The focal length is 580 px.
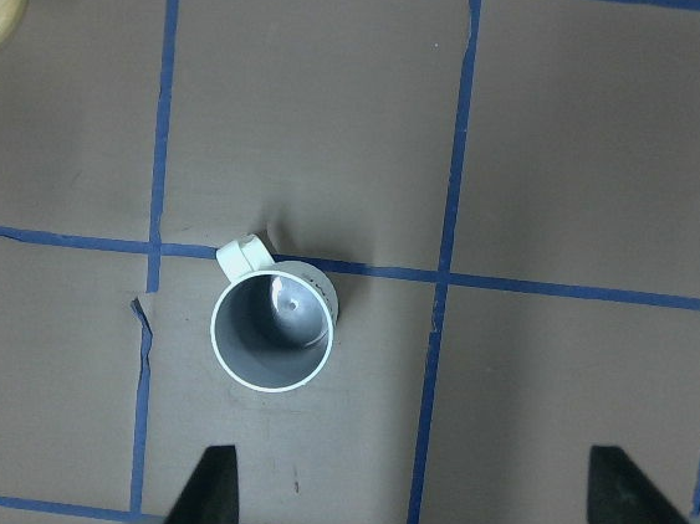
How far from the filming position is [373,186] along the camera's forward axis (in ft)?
1.540

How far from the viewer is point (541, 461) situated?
19.23 inches

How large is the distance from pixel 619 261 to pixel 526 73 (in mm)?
171

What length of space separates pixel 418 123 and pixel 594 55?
15.0 cm

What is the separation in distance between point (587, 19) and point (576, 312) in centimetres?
23.6

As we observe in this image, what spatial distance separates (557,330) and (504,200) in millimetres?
118

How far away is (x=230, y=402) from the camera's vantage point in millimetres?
494

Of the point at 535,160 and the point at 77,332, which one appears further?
the point at 77,332

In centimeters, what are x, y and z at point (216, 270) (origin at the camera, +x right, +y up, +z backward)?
(-11.0, -0.7, -48.2)

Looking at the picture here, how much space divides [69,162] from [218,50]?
0.153 metres

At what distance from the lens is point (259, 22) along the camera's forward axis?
45.9 cm

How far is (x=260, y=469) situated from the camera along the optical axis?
500 millimetres

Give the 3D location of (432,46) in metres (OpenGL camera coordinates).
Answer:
(0.065, 0.172, -0.456)

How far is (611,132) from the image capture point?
0.457 meters

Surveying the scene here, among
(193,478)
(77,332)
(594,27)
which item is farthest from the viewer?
(77,332)

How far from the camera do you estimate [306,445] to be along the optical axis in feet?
1.626

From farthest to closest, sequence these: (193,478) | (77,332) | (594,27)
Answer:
(77,332) > (594,27) > (193,478)

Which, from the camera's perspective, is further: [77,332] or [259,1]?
[77,332]

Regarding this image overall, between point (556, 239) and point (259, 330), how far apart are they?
0.254 meters

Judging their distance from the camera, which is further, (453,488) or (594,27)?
(453,488)

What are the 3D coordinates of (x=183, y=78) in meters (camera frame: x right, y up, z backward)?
(-0.134, 0.148, -0.466)

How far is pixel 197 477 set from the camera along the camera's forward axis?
129 millimetres

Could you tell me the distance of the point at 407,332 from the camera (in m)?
0.481
